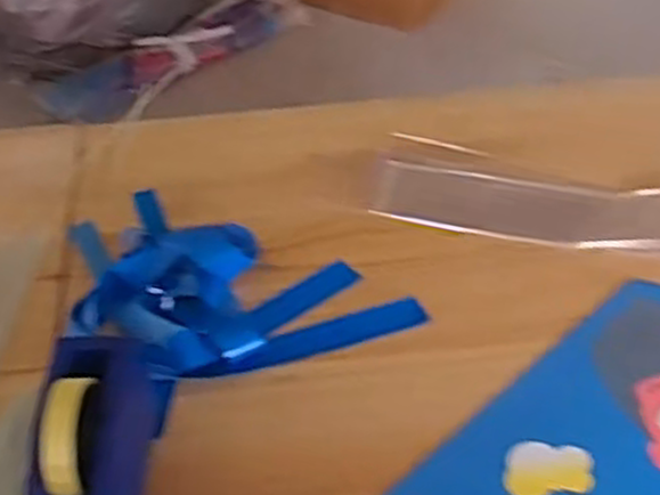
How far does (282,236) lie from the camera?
890 millimetres

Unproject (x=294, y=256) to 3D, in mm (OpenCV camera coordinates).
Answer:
(-35, 8, 871)

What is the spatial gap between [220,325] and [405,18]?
141.1cm

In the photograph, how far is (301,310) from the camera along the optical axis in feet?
2.661

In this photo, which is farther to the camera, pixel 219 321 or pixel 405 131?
pixel 405 131

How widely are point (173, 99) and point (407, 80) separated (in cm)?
54.8

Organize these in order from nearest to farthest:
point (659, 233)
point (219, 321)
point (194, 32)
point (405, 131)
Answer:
point (219, 321) → point (659, 233) → point (405, 131) → point (194, 32)

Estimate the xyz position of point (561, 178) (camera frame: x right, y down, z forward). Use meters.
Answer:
(0.251, -0.075, 0.968)

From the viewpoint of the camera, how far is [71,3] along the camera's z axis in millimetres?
1785

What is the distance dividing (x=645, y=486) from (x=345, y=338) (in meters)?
0.271

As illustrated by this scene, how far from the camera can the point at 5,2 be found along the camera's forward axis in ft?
5.869

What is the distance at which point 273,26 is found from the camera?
2095 millimetres

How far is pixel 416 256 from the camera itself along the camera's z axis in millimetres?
871

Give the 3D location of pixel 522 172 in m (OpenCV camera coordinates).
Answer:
(0.208, -0.081, 0.963)

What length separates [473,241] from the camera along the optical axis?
89.3 centimetres

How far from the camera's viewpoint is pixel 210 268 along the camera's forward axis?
838 millimetres

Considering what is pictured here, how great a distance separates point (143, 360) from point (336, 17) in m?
1.524

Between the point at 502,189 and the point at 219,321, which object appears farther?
the point at 502,189

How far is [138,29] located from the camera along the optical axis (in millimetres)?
1911

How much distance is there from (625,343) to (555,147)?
0.873 ft

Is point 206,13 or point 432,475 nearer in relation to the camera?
point 432,475

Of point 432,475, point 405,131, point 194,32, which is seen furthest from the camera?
point 194,32

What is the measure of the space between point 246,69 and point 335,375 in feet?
4.804
